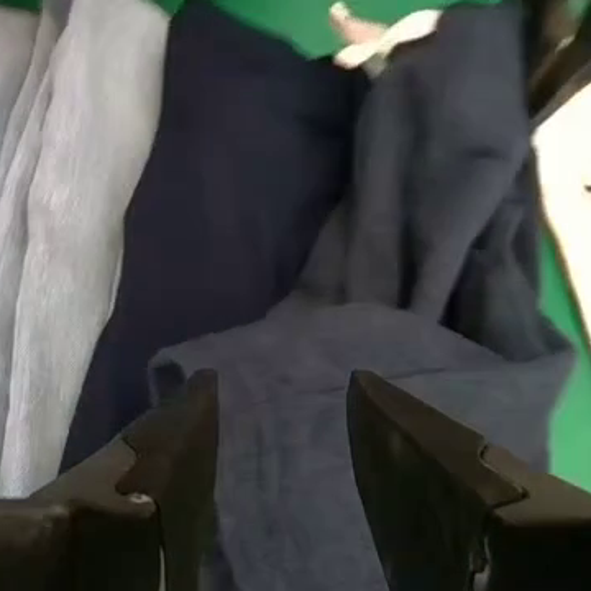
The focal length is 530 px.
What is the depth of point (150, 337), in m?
0.185
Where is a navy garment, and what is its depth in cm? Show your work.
Location: (243, 179)
Edge pixels: (125, 233), (296, 275)
Size in pixels = sqrt((296 - 125)^2 + (275 - 233)^2) = 176 px
Real size ≈ 7.2 cm
Depth = focal length * real size / size in pixels = 530 * 7.2 / 176 = 21.7 cm
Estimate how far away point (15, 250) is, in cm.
19.1
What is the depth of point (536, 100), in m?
0.258
